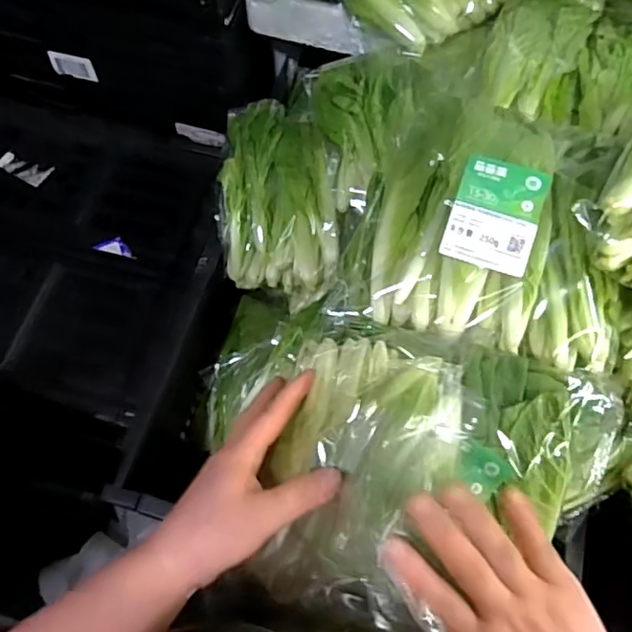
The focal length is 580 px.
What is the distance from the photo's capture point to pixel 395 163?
0.468 meters

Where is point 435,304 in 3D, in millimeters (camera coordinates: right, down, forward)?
(88, -8, 432)

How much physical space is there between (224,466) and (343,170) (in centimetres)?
31.3

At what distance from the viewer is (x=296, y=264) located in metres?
0.572

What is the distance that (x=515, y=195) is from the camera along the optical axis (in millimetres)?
414

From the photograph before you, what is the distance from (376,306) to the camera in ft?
1.465

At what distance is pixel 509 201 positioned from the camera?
41.3cm

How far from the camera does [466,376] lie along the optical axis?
41.0cm

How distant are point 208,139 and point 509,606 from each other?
0.712 meters

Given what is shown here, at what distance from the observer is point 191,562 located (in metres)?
0.333

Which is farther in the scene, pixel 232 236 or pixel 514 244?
pixel 232 236

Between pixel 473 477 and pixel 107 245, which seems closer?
pixel 473 477

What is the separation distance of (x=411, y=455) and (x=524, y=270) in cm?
15.5

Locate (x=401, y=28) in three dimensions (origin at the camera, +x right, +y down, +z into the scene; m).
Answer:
(0.085, -0.287, 0.583)

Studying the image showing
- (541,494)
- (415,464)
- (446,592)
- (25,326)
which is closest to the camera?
(446,592)

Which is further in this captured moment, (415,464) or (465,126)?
(465,126)

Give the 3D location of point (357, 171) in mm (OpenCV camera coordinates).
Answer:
(40, -137, 557)

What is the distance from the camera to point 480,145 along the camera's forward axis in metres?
0.428

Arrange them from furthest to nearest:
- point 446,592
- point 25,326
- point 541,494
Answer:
point 25,326
point 541,494
point 446,592

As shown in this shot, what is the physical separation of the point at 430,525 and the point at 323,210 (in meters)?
0.334

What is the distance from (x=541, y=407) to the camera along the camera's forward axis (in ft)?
1.321

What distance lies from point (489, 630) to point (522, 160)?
0.308 m

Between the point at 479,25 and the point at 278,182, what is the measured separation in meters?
0.256
